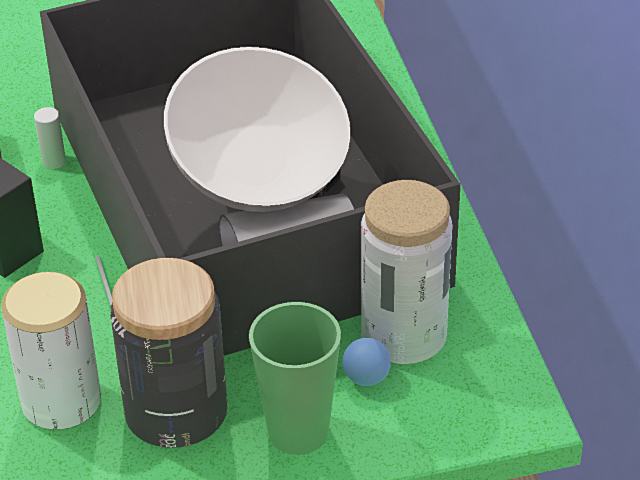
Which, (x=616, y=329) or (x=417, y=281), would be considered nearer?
(x=417, y=281)

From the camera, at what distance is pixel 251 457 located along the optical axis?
1.36m

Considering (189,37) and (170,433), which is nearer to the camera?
(170,433)

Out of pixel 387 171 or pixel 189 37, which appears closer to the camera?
pixel 387 171

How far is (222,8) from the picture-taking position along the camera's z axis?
1.68 metres

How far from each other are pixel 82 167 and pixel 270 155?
0.20 metres

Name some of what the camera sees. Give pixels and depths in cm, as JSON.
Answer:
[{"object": "can", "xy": [52, 350], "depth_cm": 131.3}, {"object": "jar", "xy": [406, 269], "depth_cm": 134.5}]

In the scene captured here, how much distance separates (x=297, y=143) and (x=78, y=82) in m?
0.20

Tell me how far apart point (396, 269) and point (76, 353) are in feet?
0.85

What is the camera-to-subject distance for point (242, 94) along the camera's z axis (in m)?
1.53

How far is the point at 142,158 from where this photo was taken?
1626 millimetres

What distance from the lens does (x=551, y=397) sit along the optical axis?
139.8 cm

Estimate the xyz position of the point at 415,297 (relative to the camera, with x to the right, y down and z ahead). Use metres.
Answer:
(0.077, 0.046, 1.368)

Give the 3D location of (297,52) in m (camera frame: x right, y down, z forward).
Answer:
(-0.023, -0.193, 1.742)

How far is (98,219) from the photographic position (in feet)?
5.14

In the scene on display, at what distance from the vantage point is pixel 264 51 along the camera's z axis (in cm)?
151.2

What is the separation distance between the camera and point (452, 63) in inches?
100.36

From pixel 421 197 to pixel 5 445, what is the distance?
390mm
